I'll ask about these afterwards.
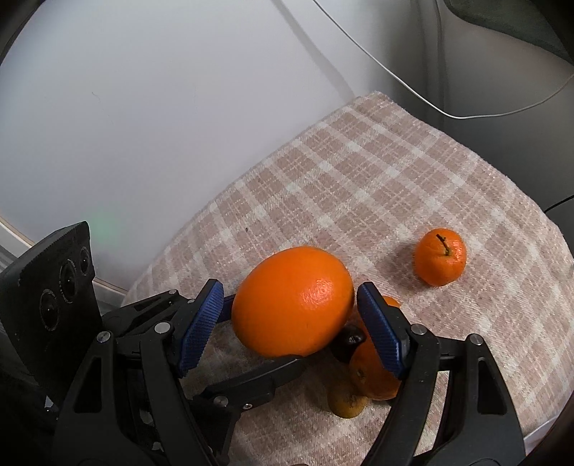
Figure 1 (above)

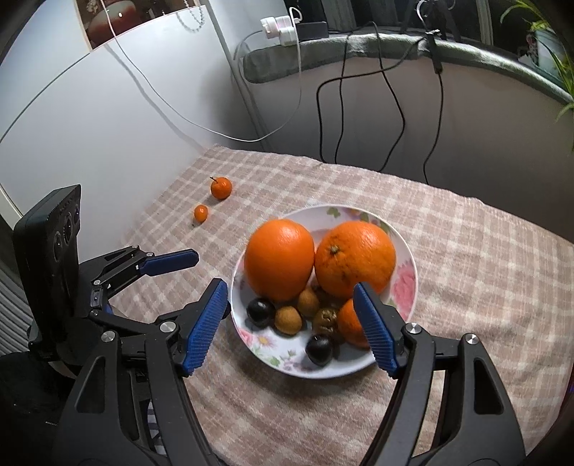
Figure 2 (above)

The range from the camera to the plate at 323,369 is 14.2 centimeters.
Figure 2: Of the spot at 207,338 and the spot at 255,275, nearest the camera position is the spot at 207,338.
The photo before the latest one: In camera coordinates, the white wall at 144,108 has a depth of 14.3 centimeters.
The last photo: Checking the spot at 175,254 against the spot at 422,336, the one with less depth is the spot at 422,336.
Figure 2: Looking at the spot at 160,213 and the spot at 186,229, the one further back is the spot at 160,213.
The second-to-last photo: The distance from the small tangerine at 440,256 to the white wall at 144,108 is 25.0 centimeters.
